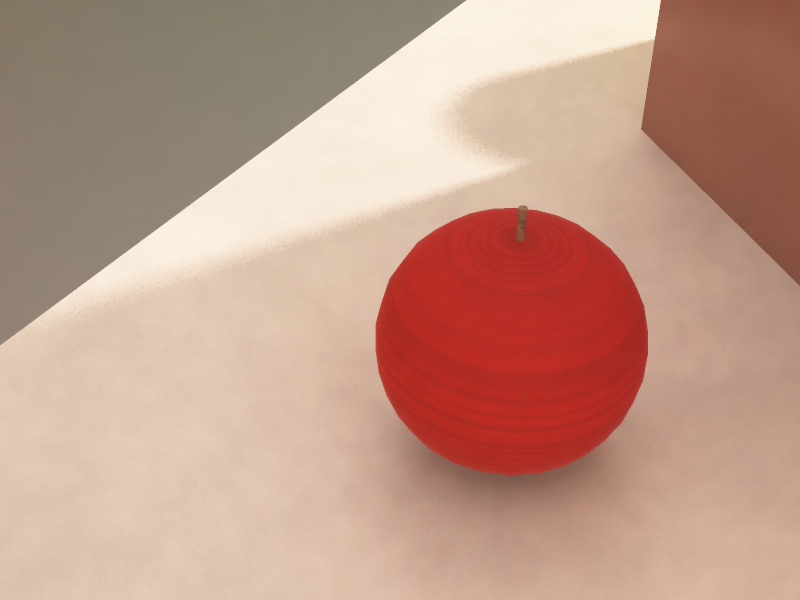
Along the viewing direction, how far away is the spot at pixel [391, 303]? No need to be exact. ~0.37 m.
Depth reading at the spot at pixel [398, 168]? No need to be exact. ~0.52 m.
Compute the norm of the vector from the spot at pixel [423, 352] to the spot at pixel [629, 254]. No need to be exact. ~0.15 m.
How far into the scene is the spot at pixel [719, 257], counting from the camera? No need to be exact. ~0.48 m.
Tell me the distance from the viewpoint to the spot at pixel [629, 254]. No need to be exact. ~0.48 m.
